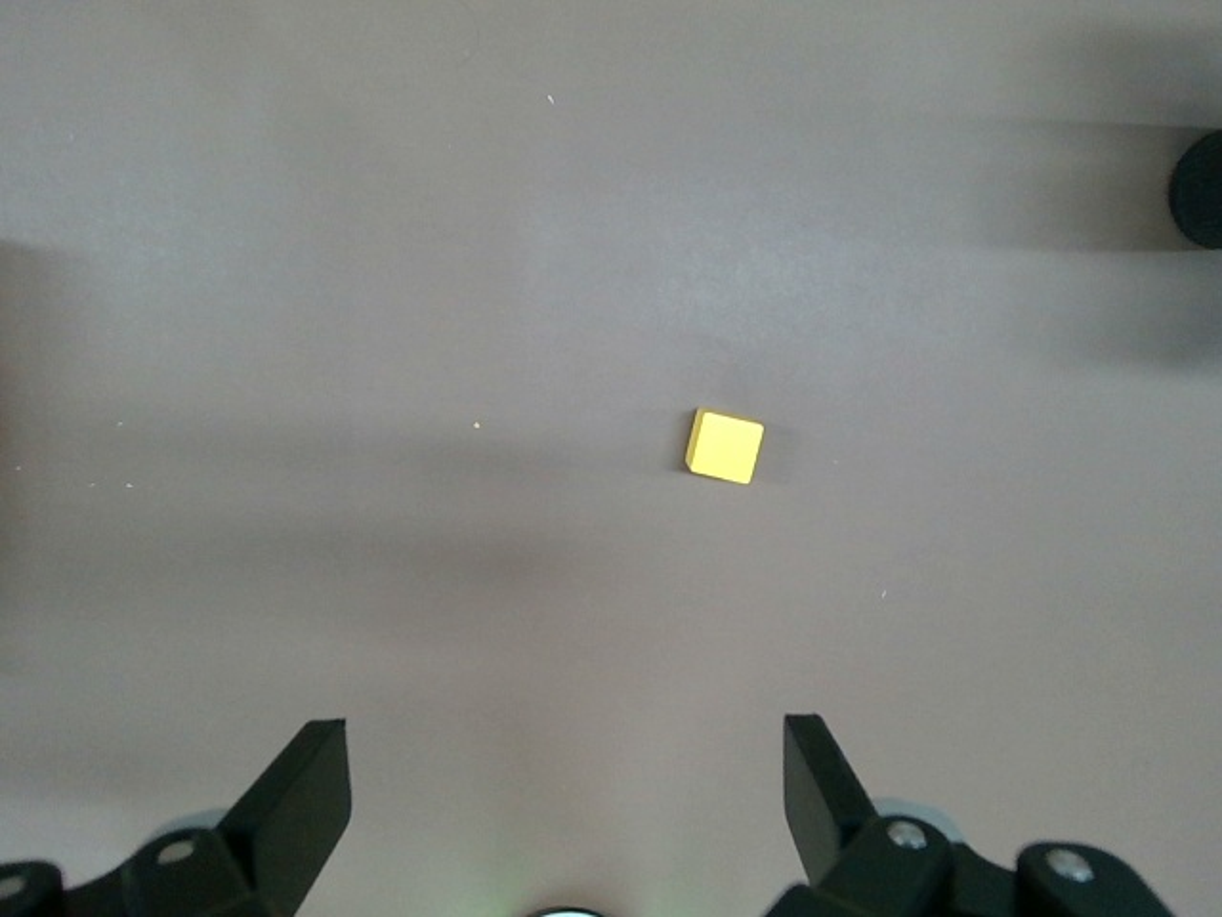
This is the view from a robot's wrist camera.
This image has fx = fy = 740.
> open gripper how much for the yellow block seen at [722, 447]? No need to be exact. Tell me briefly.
Width-wise, the yellow block seen at [722, 447] comes in at 0.06 m.
